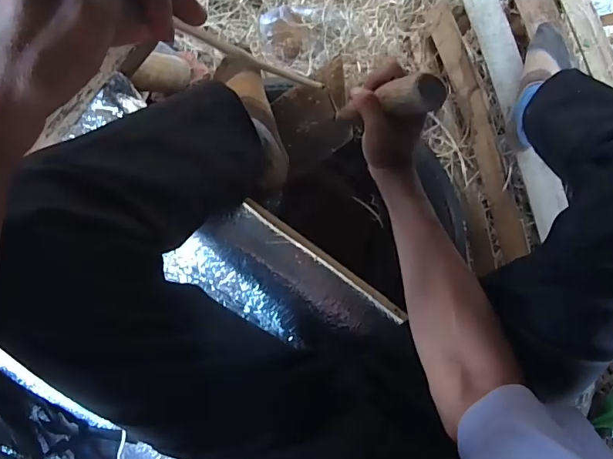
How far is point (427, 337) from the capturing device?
0.411m

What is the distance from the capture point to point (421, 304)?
419 mm

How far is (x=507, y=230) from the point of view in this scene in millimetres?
805

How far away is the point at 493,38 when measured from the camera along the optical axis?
74.0 centimetres

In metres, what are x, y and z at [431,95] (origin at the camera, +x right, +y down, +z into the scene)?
(0.099, -0.100, 0.346)

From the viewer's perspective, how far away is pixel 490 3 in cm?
74.1

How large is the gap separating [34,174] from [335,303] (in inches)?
15.05

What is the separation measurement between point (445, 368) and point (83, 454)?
0.553 metres

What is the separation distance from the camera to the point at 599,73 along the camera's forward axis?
0.758 m

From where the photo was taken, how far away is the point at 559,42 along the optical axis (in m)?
0.705

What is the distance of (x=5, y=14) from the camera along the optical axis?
14.7 cm

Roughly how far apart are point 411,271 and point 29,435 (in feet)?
2.123

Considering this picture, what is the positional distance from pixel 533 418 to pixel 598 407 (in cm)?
107.2

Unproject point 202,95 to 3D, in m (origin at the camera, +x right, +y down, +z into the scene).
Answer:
(-0.109, -0.142, 0.478)

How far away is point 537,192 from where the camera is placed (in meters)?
0.740

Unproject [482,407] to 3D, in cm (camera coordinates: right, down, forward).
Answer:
(14.0, 14.0, 33.4)

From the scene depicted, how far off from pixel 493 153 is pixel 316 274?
42.5cm
